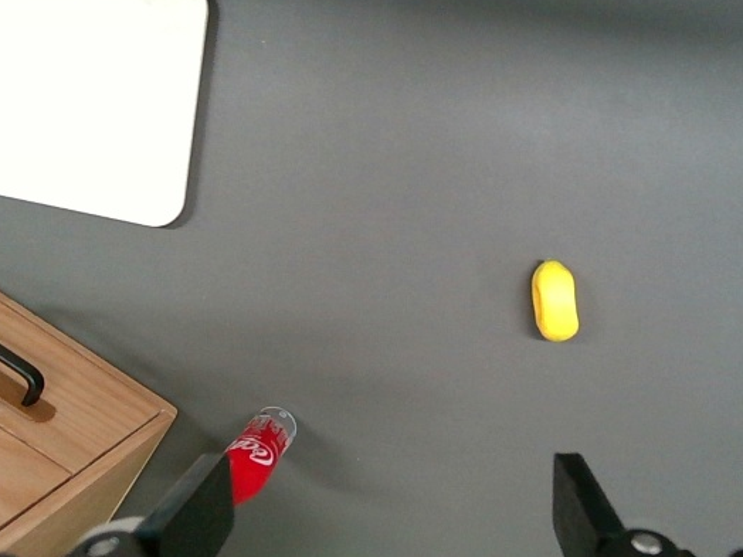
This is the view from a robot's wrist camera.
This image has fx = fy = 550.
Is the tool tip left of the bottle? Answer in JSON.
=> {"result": false}
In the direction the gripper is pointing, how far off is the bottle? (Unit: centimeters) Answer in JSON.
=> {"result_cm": 36.9}
